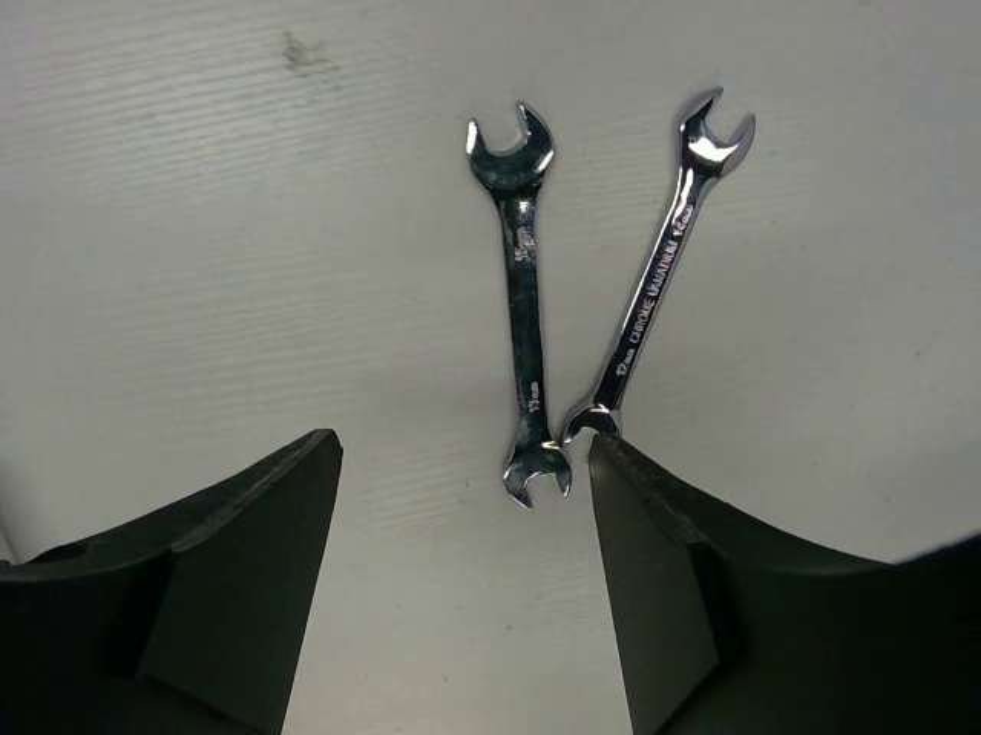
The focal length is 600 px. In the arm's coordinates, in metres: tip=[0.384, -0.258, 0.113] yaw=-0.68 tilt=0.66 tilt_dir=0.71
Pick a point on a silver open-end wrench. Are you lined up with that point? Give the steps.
Silver open-end wrench: at (710, 160)
Where the gripper would land if it went straight down: (441, 369)
Error right in the picture ≈ 0.101 m
Error up in the picture ≈ 0.079 m
Picture right, in the arm's axes = (cos(yaw), sin(yaw)) = (cos(-0.68), sin(-0.68)) = (0.778, -0.629)
Picture up, in the arm's axes = (-sin(yaw), cos(yaw)) = (0.629, 0.778)
Move = error right × picture right + error up × picture up = 0.101 × (0.778, -0.629) + 0.079 × (0.629, 0.778) = (0.128, -0.002) m
Goal = tip + move = (0.384, -0.258) + (0.128, -0.002) = (0.512, -0.260) m
Distance to move = √(0.128² + (-0.002)²) = 0.128 m
Lined up (within 0.02 m)? 0.128 ≥ 0.02, so no
